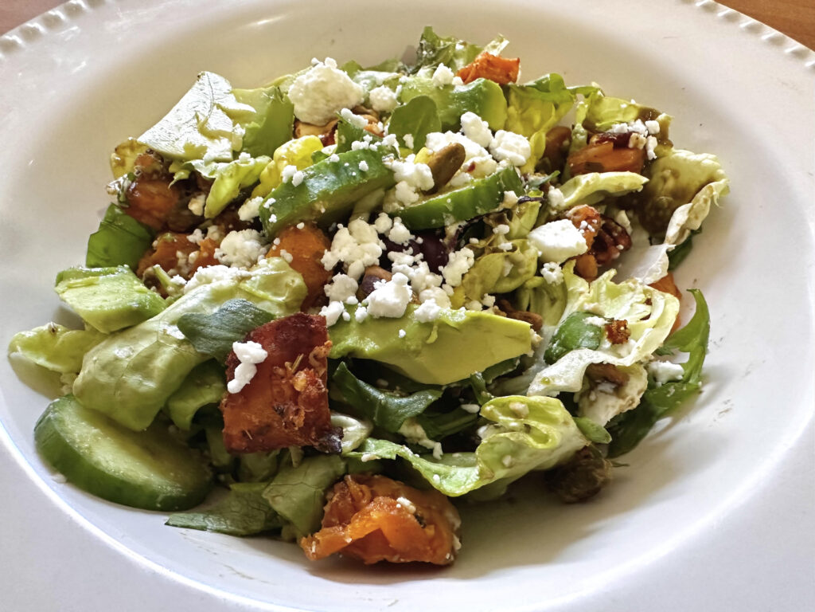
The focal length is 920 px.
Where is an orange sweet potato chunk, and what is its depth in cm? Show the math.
Position in the image: (386, 523)
Edges: (303, 538), (458, 526)
Span in the image = sqrt((458 - 303)**2 + (538 - 526)**2) = 155 px
Actual span ~ 3.6 cm
Distance from the camera = focal length * actual span / span in the image = 920 * 3.6 / 155 = 21.4 cm
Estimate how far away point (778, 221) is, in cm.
25.3
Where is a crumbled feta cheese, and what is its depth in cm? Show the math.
Position in the image: (324, 93)
Edges: (292, 103), (356, 83)
Span in the image = sqrt((356 - 292)**2 + (103 - 83)**2) = 67 px
Actual span ~ 2.1 cm
Distance from the camera = focal length * actual span / span in the image = 920 * 2.1 / 67 = 28.8 cm
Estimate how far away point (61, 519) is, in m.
0.193
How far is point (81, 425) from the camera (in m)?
0.218
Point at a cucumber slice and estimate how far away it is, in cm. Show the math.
Position in the image: (121, 459)
Edges: (36, 426), (207, 491)
Span in the image = sqrt((207 - 36)**2 + (491 - 426)**2) = 183 px
Actual span ~ 4.3 cm
Distance from the camera = focal length * actual span / span in the image = 920 * 4.3 / 183 = 21.6 cm
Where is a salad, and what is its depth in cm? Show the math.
Position in the image: (376, 302)
Edges: (13, 355), (723, 194)
Span in the image = sqrt((723 - 13)**2 + (355 - 194)**2) = 728 px
Actual span ~ 19.1 cm
Distance from the camera = focal length * actual span / span in the image = 920 * 19.1 / 728 = 24.1 cm
